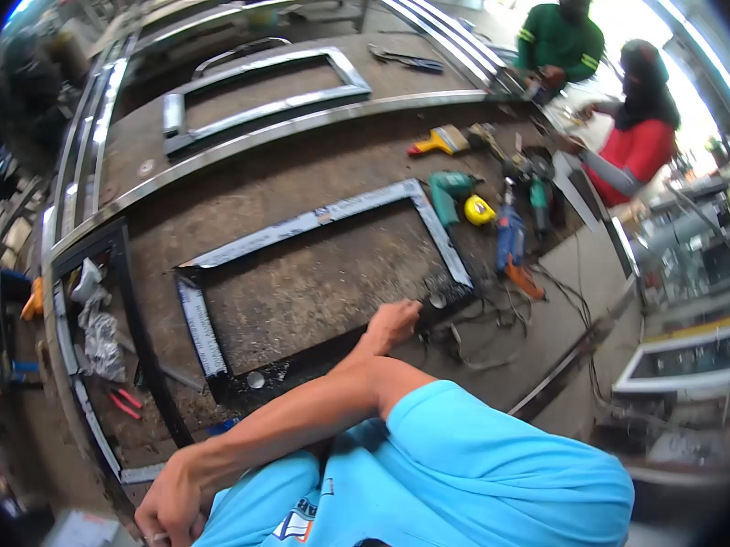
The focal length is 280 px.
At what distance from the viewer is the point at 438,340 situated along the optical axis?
56.87 inches

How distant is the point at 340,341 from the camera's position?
0.61 metres

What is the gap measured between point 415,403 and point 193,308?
0.53 metres

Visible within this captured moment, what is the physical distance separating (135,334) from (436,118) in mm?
1100

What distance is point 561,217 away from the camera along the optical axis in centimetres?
80.9

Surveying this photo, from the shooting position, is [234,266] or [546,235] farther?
[546,235]

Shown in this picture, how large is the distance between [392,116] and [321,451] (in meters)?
0.85

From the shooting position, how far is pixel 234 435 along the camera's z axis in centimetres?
20.9

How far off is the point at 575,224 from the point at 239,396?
1.21m

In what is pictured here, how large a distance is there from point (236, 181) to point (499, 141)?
0.91 m

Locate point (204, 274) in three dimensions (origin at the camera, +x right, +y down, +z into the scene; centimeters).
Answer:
(-37.9, 0.4, 58.3)

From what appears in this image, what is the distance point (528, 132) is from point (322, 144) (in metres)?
0.86

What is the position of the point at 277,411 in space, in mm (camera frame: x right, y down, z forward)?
(-83, 133, 235)

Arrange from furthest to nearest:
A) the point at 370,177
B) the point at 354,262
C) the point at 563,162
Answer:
the point at 563,162, the point at 370,177, the point at 354,262

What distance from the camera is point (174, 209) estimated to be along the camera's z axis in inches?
24.08

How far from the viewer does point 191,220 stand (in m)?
0.62

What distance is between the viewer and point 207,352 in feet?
1.74

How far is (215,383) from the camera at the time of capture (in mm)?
521

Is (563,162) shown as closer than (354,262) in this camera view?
No

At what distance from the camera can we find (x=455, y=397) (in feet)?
0.75

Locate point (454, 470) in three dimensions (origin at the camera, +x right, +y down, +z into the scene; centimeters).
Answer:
(7.2, 15.7, 17.4)

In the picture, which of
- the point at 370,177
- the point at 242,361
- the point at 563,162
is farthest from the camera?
the point at 563,162
